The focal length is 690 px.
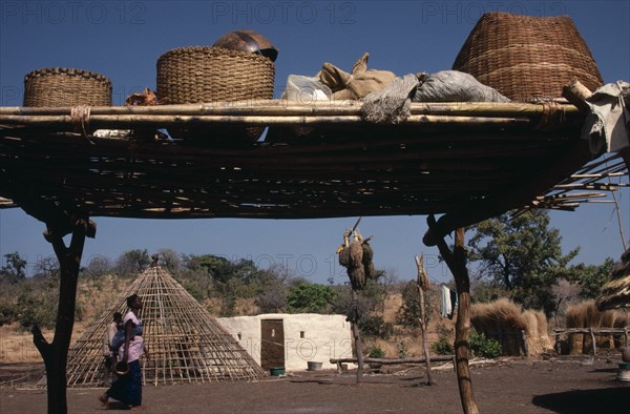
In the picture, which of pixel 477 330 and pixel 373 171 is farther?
pixel 477 330

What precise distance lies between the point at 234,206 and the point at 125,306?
10.8 meters

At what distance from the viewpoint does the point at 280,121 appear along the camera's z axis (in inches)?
118

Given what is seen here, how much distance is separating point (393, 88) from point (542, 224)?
1091 inches

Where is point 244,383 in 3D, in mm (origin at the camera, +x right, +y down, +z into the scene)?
(-1426, 3539, 13969)

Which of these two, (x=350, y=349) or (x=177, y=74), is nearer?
(x=177, y=74)

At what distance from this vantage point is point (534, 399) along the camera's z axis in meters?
9.98

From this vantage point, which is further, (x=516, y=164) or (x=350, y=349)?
(x=350, y=349)

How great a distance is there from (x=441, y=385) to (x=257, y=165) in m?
10.7

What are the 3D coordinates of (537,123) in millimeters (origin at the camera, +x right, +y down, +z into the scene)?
(986, -371, 3082)

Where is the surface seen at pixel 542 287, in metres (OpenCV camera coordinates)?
(9.44, 3.34, 28.83)

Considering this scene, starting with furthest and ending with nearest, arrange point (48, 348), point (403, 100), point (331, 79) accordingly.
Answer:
point (48, 348), point (331, 79), point (403, 100)

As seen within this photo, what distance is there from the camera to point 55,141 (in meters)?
3.18

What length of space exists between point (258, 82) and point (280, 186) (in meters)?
0.73

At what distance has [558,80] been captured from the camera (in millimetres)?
3580

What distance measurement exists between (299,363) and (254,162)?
16169 mm

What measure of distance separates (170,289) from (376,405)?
6751mm

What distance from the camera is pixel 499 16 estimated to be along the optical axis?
12.6ft

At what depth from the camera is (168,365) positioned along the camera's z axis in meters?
15.2

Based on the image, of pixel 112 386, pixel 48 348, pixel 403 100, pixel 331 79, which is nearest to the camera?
pixel 403 100

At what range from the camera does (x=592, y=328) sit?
19031mm

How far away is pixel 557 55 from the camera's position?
144 inches

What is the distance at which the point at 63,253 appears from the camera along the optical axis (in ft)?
14.9
